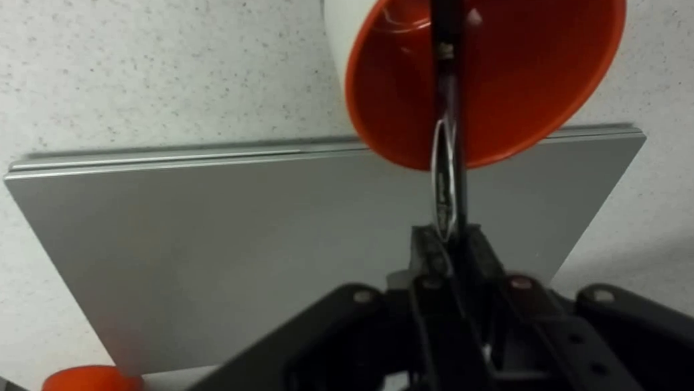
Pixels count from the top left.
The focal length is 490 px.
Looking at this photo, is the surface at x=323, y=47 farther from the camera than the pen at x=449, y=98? yes
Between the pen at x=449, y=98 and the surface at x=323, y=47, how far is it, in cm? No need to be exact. 10 cm
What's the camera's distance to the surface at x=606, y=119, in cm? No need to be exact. 31 cm
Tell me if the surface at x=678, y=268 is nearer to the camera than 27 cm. no
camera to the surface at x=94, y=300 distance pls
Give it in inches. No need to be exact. 13 in
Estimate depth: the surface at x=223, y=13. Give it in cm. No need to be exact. 22 cm
